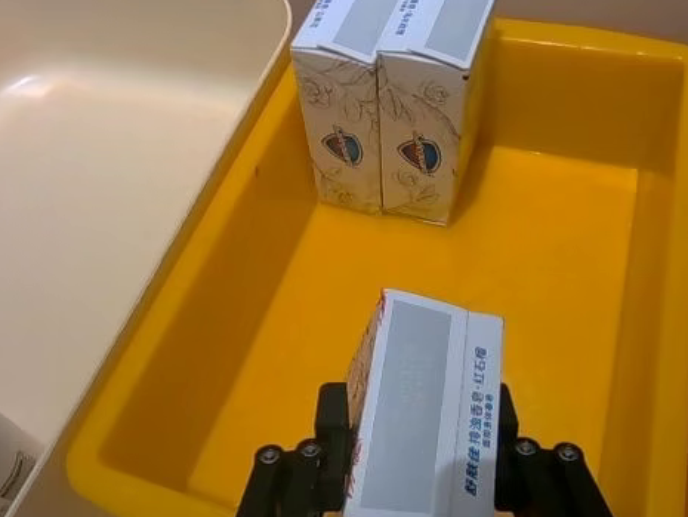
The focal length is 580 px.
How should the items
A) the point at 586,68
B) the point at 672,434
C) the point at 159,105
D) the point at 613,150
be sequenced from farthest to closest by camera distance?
the point at 159,105
the point at 613,150
the point at 586,68
the point at 672,434

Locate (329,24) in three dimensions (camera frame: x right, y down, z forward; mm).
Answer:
(-5, -91, 230)

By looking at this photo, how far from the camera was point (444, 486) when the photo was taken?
0.136m

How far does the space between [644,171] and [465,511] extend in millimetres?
220

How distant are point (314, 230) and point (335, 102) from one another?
0.251 feet

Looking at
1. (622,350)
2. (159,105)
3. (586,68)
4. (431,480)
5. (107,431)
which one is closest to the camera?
(431,480)

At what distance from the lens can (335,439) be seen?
0.484 feet

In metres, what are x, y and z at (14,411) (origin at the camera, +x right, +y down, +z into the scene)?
(-0.155, 0.072, 0.278)

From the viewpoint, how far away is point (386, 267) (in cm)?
28.5

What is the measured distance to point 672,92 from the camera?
24.8 cm

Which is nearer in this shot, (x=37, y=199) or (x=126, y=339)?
(x=126, y=339)

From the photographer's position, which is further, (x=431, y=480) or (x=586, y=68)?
(x=586, y=68)

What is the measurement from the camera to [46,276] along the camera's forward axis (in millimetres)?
318

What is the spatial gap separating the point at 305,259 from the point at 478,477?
0.170 m

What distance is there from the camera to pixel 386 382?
14.5 cm

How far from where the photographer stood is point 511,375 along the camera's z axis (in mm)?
248

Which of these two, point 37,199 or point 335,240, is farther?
point 37,199

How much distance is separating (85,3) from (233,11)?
100 mm

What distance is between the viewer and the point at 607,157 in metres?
0.294

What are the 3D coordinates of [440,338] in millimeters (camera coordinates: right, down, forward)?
(25, 21, 150)

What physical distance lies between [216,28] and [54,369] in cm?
20.0

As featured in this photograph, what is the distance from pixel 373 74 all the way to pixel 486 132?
10.7cm

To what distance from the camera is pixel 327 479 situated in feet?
0.458
